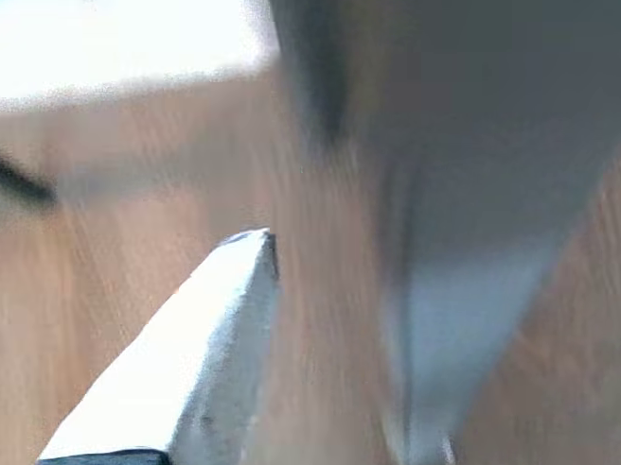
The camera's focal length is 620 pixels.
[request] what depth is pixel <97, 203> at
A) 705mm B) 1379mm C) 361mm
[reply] A
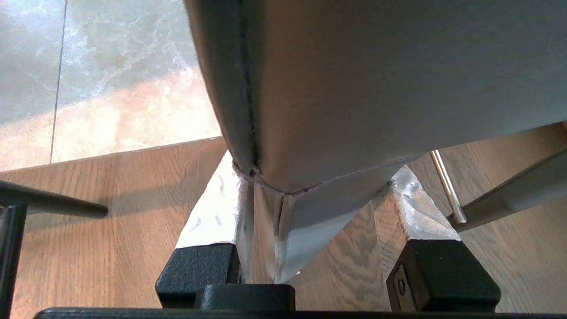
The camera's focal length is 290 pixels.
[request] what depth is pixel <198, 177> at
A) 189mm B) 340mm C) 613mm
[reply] C
